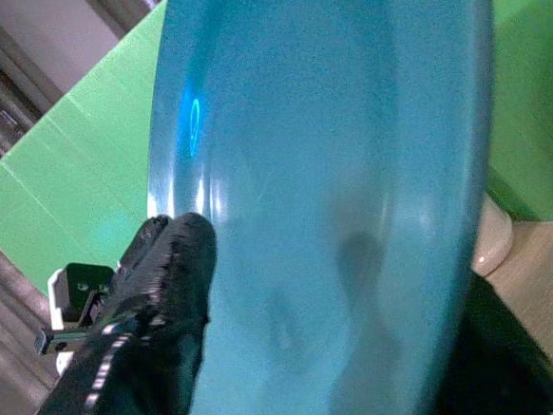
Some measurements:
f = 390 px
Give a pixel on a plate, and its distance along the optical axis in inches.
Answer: (x=325, y=170), 4.9 inches
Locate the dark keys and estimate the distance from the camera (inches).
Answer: I'd need a view that shows the dark keys, and this one doesn't.
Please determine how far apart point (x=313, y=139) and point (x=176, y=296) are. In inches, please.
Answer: distance from point (x=313, y=139) to point (x=176, y=296) is roughly 3.1 inches
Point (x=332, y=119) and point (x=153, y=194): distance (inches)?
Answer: A straight line from point (x=332, y=119) to point (x=153, y=194) would be 6.1 inches long.
